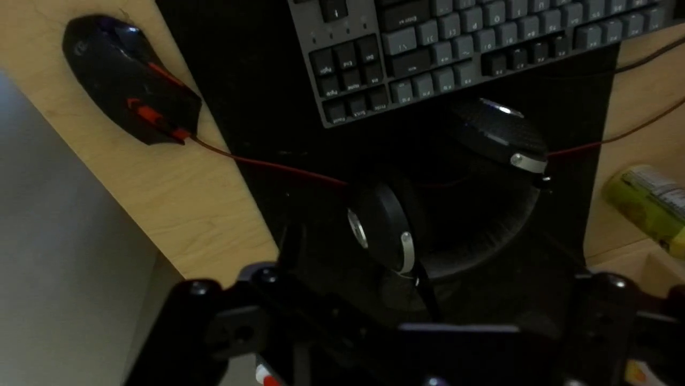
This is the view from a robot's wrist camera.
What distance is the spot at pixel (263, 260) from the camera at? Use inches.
19.1 inches.
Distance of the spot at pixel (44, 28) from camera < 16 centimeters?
Nope.
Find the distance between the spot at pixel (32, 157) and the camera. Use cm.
78.1 centimeters.
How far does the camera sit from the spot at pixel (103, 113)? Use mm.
348 millimeters.
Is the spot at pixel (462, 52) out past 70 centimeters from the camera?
Nope.
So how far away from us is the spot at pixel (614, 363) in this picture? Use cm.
7.6 centimeters.
